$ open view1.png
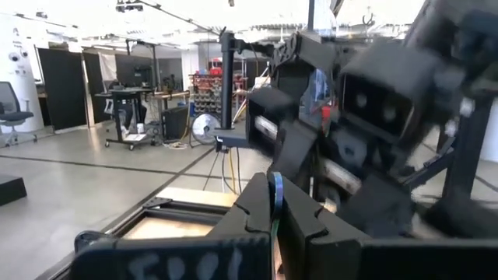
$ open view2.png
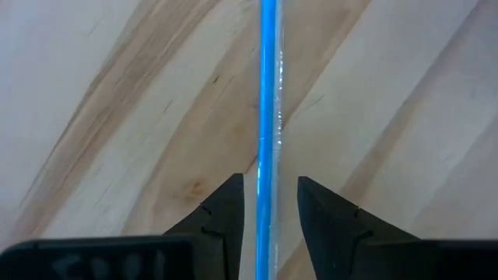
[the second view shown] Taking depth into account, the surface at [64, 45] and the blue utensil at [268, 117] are 0.10 metres apart.
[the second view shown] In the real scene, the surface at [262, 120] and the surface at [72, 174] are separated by 0.10 metres, point to point.
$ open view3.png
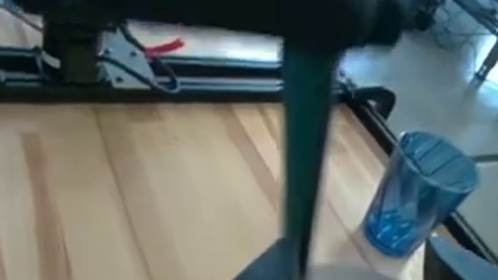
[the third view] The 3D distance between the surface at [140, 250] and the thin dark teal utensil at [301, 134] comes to 0.36 metres.
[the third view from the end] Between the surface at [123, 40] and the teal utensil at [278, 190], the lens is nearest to the teal utensil at [278, 190].
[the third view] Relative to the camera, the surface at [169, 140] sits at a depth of 0.57 metres.
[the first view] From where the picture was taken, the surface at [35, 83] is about 4.66 metres away.
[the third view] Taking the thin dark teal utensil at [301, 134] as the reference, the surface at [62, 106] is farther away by 0.45 metres.
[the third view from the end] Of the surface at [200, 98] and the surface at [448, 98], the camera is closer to the surface at [448, 98].
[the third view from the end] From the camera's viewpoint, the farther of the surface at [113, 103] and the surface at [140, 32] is the surface at [140, 32].
